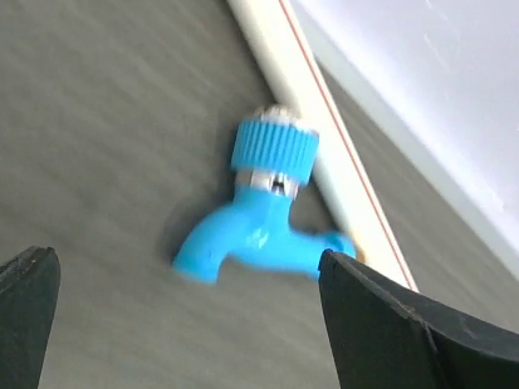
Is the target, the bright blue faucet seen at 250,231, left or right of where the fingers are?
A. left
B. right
B. right
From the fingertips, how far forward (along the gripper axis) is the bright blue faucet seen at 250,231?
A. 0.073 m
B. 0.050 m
B. 0.050 m
